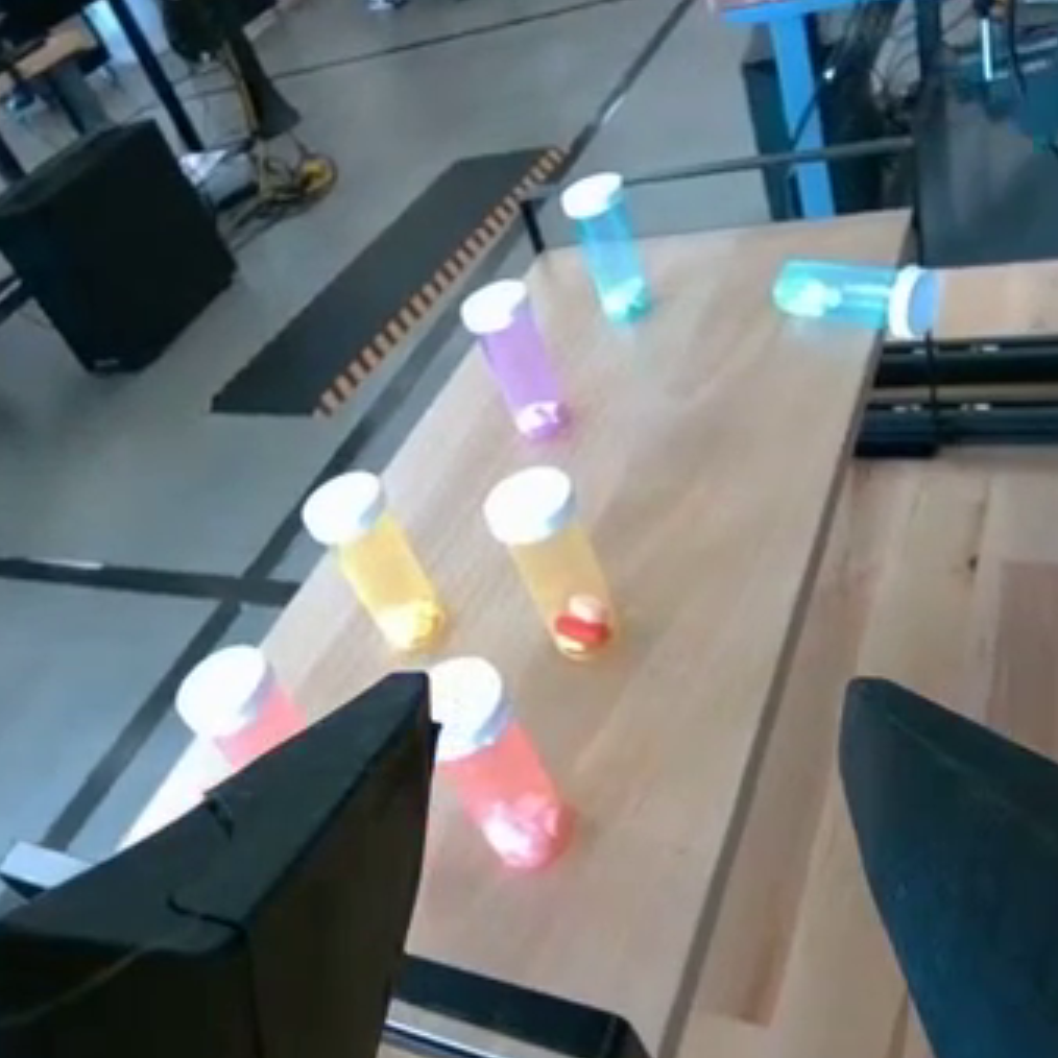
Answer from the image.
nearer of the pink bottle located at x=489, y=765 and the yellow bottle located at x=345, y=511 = the pink bottle
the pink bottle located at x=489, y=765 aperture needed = 23 millimetres
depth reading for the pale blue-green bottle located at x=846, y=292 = 423 millimetres
